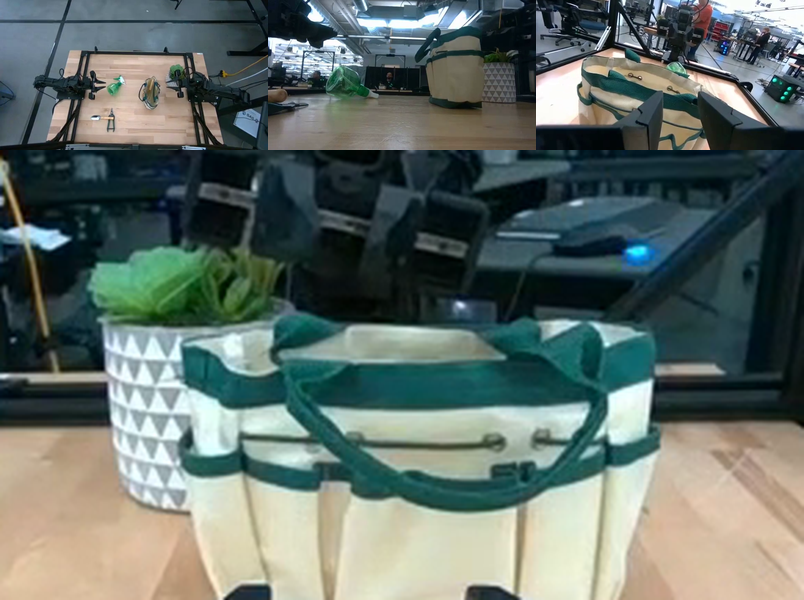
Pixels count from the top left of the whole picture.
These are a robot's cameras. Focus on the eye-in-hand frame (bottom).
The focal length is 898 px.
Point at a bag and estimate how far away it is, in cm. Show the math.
Location: (432, 515)
Opposite edges: (185, 478), (647, 489)
Span in pixels = √((647 − 185)² + (489 − 478)²) = 462 px
Real span ≈ 20.5 cm
Distance from the camera = focal length × real span ÷ span in pixels = 898 × 20.5 ÷ 462 = 39.8 cm
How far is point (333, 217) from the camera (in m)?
0.546
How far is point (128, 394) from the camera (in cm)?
58.6
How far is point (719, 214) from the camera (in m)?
0.684
